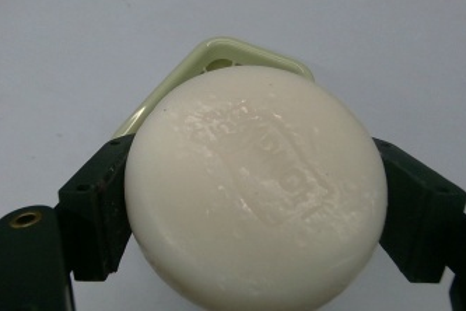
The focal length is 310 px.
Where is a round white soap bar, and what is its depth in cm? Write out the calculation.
Position in the image: (255, 181)
Endpoints: (126, 188), (385, 188)
Size in the image = 385 - 126 = 259 px
True size ≈ 6.1 cm
Distance = focal length × true size / size in the image = 310 × 6.1 / 259 = 7.3 cm
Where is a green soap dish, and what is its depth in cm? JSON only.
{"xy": [221, 52], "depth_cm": 21.3}
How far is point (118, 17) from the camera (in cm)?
28.7
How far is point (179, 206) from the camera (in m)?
0.067
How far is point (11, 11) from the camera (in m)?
0.304
